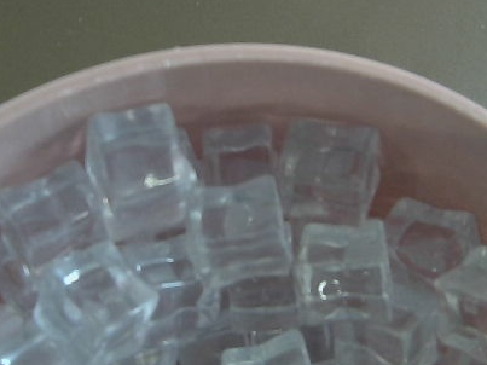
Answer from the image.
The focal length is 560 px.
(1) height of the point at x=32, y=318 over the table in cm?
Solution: 5.8 centimetres
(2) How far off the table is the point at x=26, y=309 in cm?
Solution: 5.5 centimetres
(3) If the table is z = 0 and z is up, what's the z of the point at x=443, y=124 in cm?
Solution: 9.2 centimetres
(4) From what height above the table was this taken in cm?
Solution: 21.0 centimetres
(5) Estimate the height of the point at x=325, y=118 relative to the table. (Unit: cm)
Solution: 6.7 centimetres
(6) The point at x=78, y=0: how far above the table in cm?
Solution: 0.0 centimetres
